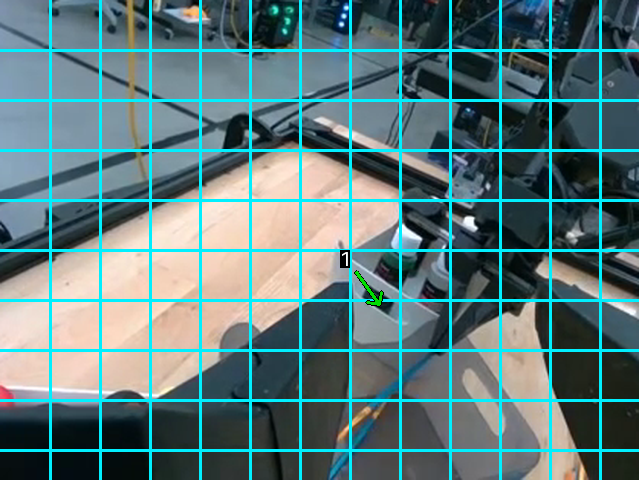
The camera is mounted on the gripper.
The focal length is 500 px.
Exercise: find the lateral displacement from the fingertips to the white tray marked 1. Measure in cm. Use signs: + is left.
2.5
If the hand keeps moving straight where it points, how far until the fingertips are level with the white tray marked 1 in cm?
29.1
